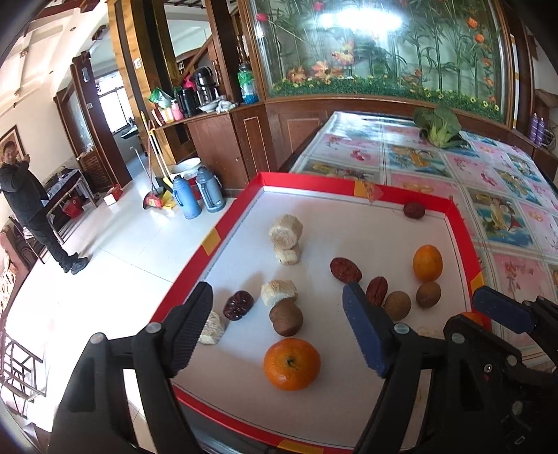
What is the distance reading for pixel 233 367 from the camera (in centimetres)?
13.0

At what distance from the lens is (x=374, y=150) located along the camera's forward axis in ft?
1.244

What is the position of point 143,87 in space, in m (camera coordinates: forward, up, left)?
(1.294, 1.246, 1.165)

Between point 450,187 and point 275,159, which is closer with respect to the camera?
point 450,187

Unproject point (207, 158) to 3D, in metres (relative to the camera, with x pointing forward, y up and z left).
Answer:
(1.560, 0.568, 0.545)

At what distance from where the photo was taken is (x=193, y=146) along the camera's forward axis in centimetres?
192.3

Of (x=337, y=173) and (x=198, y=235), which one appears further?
(x=198, y=235)

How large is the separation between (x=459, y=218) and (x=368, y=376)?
0.638 ft

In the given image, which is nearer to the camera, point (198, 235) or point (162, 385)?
point (162, 385)

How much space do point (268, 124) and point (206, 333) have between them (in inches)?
58.24

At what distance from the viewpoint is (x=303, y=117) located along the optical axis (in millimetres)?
1259

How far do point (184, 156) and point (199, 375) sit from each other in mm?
2087

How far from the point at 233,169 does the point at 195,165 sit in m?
0.398

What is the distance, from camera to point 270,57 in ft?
3.555

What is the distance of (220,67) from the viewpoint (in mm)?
1140

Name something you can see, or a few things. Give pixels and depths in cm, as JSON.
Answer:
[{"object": "red-edged tray", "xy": [457, 224], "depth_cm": 18.0}, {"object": "pale chunk", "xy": [279, 292], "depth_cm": 15.1}, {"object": "round brown fruit", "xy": [287, 317], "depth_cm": 14.1}, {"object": "dark red date", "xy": [238, 305], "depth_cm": 15.4}]

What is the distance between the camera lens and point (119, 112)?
3.148 metres

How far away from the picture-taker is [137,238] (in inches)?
62.83
